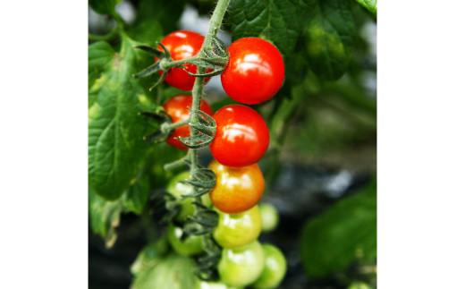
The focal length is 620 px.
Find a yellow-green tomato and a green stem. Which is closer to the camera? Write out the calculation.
Yellow-green tomato: at (184, 191), depth: about 30.2 cm
Green stem: at (173, 125), depth: about 26.1 cm
Depths: 26.1 < 30.2
Closer: green stem
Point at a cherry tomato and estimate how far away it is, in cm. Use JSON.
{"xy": [253, 71], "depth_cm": 23.5}
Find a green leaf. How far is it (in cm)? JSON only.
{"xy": [117, 123], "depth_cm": 29.1}
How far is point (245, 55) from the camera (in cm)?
23.7
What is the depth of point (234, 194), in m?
0.258
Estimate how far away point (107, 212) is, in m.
0.343
